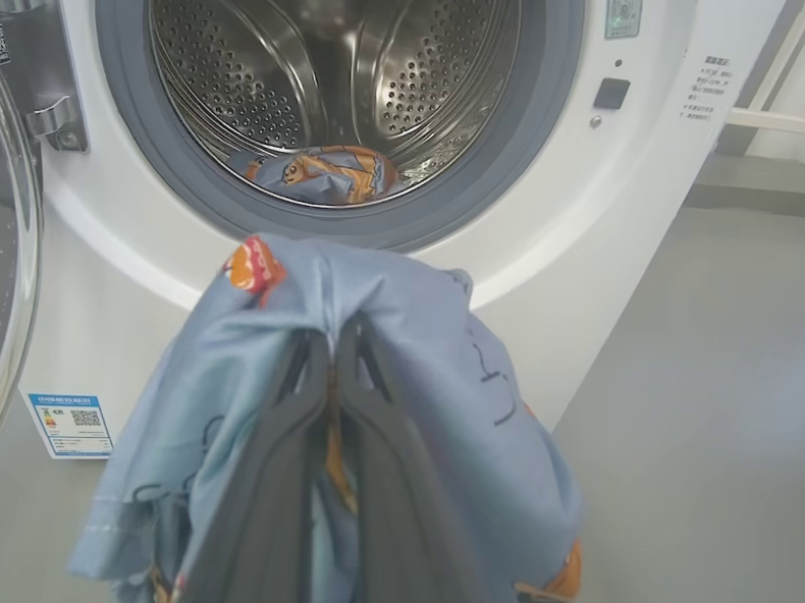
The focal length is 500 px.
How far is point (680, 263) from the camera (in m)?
1.050
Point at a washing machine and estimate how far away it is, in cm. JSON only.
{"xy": [55, 46], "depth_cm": 31.5}
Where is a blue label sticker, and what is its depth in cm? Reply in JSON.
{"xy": [68, 415], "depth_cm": 48.7}
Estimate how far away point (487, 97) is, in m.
0.443
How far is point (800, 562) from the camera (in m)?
0.548
